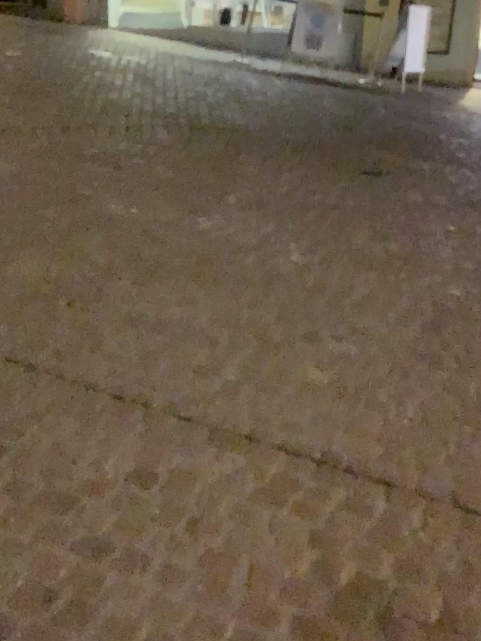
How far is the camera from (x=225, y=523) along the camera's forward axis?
7.49 ft

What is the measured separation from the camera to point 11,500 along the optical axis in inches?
88.5

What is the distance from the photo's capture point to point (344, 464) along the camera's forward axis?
2637 millimetres

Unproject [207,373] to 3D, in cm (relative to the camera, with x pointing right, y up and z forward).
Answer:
(-11, -17, 309)

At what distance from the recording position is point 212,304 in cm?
371

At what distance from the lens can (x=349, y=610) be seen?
2.02 m

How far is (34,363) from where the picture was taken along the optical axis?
2969mm

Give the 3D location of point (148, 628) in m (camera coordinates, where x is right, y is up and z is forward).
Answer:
(-0.18, -0.61, 1.89)

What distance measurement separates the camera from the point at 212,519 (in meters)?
2.29

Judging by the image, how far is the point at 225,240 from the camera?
14.9ft

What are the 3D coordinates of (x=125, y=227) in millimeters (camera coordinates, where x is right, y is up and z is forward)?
(-547, 445, 4532)

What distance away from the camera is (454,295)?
4.25 meters
